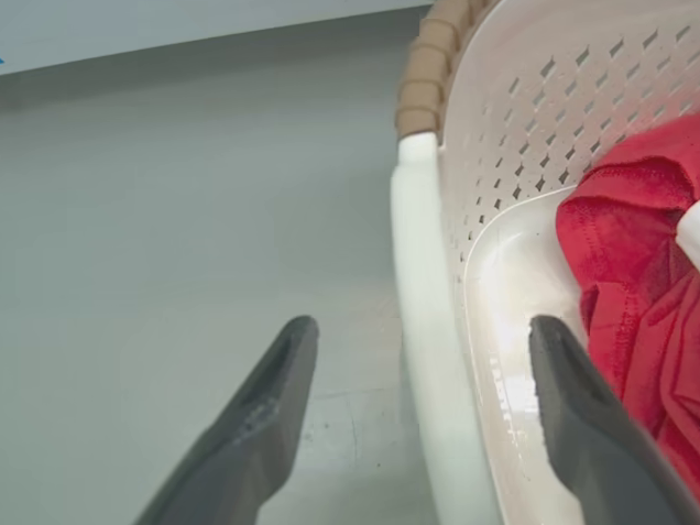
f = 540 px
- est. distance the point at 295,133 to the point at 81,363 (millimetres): 149
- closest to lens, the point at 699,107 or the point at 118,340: point at 699,107
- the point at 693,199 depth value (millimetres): 186
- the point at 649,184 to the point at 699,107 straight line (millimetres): 38
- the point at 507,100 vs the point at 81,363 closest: point at 507,100
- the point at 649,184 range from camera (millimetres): 200
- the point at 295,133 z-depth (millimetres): 284
